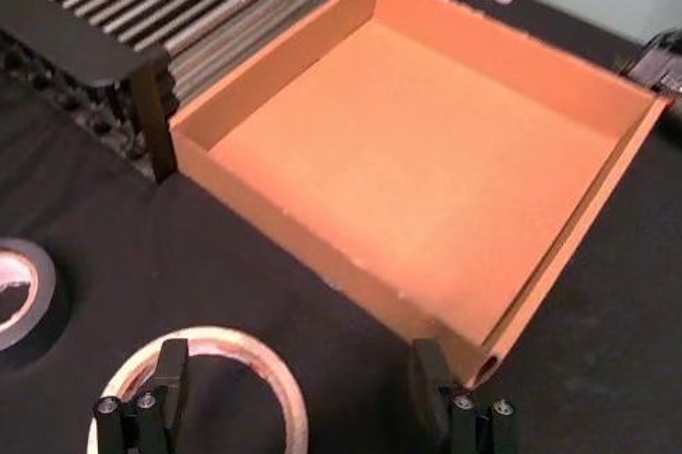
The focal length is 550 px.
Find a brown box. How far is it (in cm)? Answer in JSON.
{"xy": [428, 154], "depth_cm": 33.5}
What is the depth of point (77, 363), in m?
0.259
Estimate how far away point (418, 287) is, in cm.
28.2
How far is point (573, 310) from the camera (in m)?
0.274
